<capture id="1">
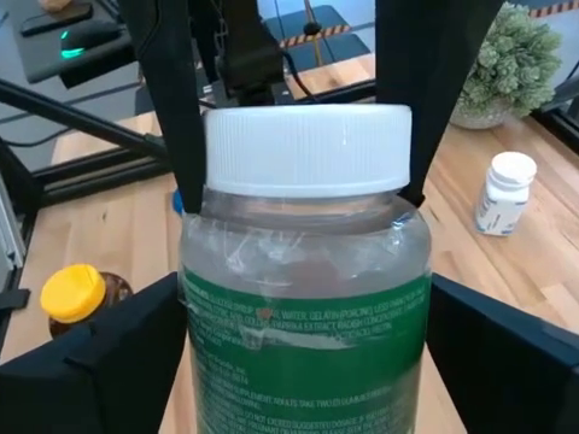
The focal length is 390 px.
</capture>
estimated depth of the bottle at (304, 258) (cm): 7.7
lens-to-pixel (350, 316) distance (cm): 7.8
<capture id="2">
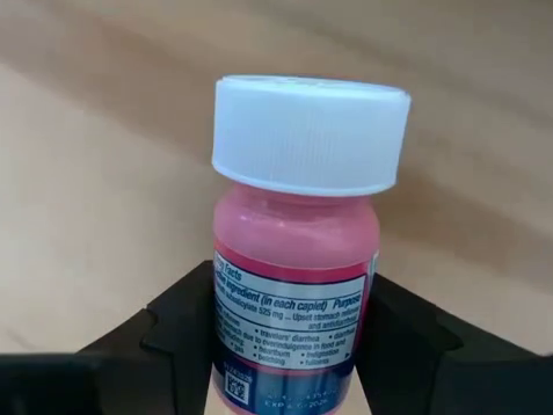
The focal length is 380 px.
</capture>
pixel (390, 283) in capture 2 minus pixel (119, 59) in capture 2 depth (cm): -2.6
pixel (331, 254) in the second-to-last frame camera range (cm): 7.8
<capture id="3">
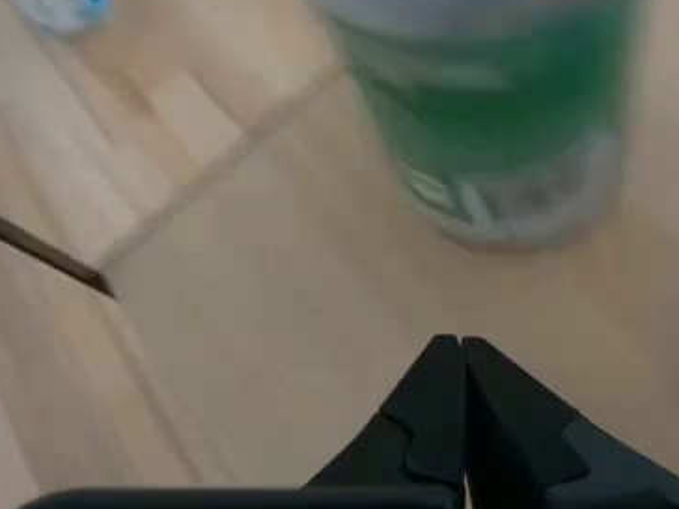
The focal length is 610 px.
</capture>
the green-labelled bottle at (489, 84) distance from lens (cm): 9.7
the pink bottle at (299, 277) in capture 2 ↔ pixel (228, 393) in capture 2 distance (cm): 3.4
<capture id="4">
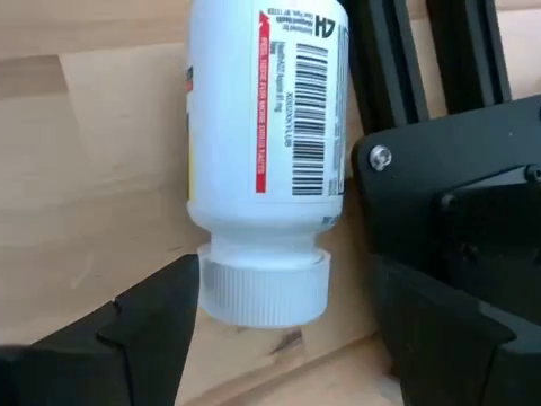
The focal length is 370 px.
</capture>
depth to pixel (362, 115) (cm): 16.8
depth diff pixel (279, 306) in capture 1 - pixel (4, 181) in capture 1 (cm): -44.3
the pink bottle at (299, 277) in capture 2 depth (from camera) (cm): 7.1
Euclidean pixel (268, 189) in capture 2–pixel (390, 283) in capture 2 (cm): 4.0
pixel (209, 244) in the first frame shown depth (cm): 8.3
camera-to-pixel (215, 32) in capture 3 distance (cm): 30.1
